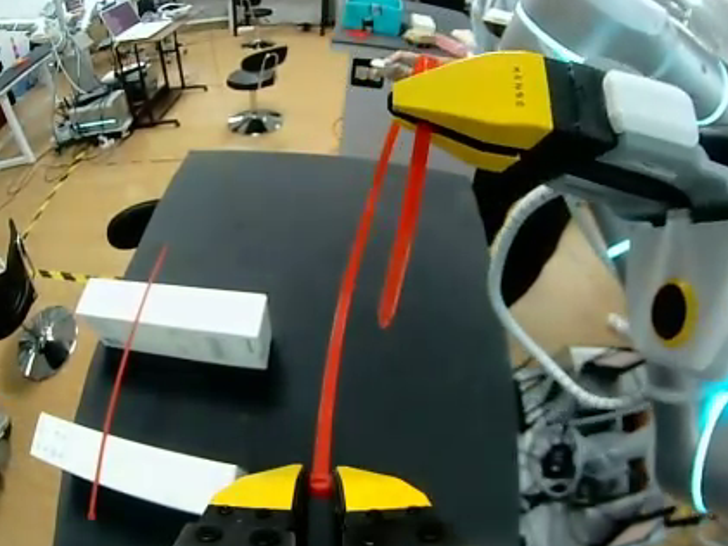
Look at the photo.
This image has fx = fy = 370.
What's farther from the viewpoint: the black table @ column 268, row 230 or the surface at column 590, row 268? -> surface at column 590, row 268
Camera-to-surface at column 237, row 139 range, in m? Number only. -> 2.21
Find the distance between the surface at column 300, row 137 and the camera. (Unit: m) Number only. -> 2.29
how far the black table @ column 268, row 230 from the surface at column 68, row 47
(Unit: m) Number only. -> 2.63
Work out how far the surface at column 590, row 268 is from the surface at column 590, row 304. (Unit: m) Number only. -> 0.30
